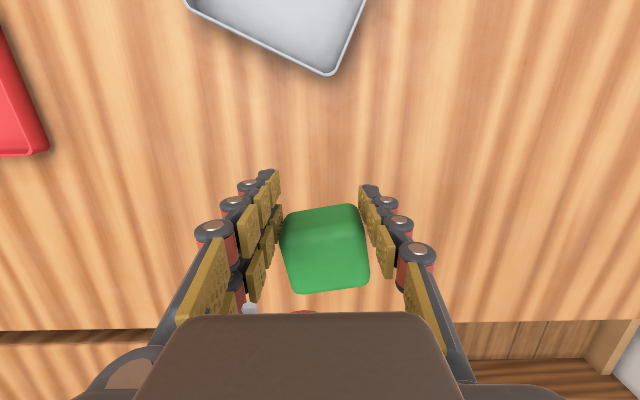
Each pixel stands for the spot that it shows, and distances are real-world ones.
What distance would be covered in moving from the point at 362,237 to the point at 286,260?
1.95 inches

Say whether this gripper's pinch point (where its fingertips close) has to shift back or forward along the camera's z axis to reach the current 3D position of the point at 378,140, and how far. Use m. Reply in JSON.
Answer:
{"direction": "forward", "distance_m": 0.133}

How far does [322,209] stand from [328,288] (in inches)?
2.07

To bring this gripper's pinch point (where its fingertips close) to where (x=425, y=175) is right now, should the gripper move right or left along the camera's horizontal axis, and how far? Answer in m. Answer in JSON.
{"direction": "right", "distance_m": 0.129}

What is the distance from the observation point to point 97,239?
35.4 centimetres

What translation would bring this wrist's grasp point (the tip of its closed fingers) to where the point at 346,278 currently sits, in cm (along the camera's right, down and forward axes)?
(1.7, 4.4, -0.1)

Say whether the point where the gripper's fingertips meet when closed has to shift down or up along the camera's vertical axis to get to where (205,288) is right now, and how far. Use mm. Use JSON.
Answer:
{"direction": "down", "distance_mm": 19}

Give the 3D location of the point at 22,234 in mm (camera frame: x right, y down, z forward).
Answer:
(-400, 46, 352)

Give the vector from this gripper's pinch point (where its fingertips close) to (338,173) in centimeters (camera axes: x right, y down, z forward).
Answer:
(2.3, -3.8, 14.9)

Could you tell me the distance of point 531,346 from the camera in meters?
1.444

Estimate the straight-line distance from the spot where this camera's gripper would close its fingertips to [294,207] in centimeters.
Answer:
17.0

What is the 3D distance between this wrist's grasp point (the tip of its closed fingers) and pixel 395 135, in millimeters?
177

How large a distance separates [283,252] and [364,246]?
1.98 inches

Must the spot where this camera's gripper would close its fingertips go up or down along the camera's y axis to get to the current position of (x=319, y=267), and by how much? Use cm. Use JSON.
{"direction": "down", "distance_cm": 3.6}

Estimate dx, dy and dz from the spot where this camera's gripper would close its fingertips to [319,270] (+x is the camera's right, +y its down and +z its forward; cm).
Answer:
(0.0, 3.8, -0.4)

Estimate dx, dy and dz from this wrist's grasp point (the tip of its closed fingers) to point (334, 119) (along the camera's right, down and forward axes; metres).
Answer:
(0.017, -0.097, 0.125)

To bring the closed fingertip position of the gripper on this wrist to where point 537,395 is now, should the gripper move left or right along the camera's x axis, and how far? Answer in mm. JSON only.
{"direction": "right", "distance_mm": 36}

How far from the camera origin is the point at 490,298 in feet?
1.285

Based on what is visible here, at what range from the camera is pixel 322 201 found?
0.332 metres

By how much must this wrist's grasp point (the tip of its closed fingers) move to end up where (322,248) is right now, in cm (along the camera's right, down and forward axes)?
(0.2, 2.3, -1.0)
